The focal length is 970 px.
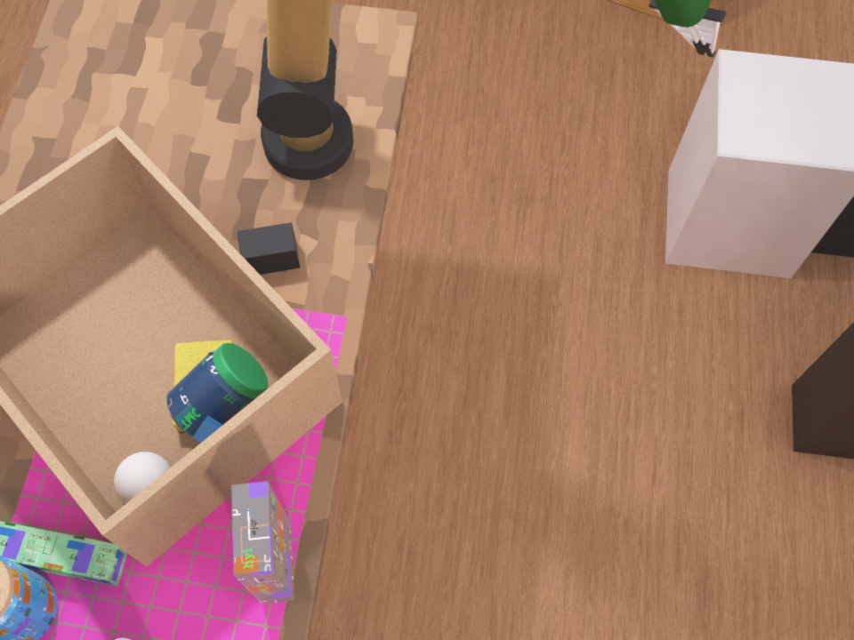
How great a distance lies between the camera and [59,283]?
4.207 ft

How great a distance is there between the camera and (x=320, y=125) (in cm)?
125.2

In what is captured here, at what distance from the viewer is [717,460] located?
207.3cm

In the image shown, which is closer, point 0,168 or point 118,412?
point 118,412

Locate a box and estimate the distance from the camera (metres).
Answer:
[269,248], 1.252 metres

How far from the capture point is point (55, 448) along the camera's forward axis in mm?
1082

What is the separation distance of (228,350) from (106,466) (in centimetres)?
22.8

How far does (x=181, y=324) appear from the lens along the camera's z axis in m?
1.26

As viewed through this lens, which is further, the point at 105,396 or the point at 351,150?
the point at 351,150

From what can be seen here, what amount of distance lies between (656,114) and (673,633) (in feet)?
4.11

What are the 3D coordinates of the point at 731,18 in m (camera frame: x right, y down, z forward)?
(0.805, -0.798, 2.573)

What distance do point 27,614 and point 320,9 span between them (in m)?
0.73

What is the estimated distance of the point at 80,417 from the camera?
1.21 m

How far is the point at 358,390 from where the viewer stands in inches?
84.10

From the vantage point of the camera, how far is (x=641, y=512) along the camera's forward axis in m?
2.03

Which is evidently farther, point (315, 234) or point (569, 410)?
point (569, 410)

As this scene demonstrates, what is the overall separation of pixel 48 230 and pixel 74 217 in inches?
1.42

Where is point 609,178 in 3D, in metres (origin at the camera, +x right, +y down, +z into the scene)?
(0.444, -0.345, 2.366)
